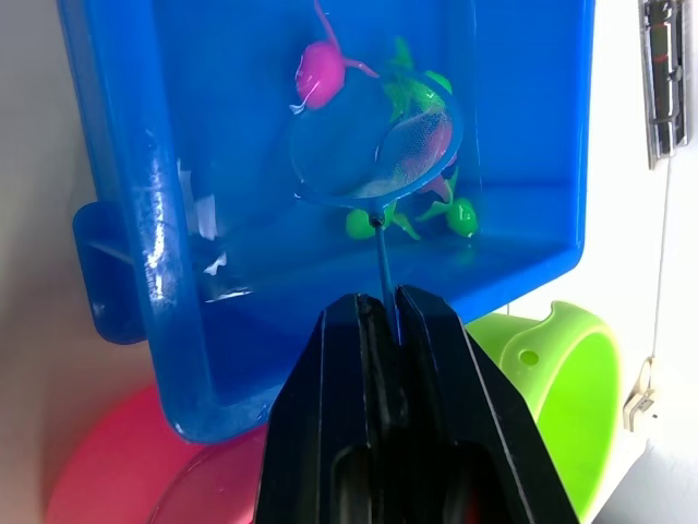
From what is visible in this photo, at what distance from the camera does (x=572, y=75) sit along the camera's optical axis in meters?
0.195

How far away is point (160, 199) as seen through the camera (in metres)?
0.085

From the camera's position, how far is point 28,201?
0.412 ft

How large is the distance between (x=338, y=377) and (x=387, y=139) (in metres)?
0.131

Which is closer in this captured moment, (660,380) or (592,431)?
(592,431)

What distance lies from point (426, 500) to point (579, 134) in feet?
0.638

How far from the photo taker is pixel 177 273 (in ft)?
0.290

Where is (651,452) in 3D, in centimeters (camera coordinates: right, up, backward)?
(44.5, -28.3, -62.0)

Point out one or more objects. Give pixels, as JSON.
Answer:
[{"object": "net", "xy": [382, 147]}]

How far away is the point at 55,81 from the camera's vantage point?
12.5cm

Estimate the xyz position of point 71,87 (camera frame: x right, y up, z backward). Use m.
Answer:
(-0.084, 0.052, -0.127)

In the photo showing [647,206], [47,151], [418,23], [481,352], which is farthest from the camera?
[647,206]

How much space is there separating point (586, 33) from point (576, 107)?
32mm

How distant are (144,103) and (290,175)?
0.300ft

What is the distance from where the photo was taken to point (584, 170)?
20.7 cm

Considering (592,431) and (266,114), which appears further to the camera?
(592,431)

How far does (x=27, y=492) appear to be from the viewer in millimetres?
135

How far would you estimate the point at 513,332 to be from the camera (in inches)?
7.15
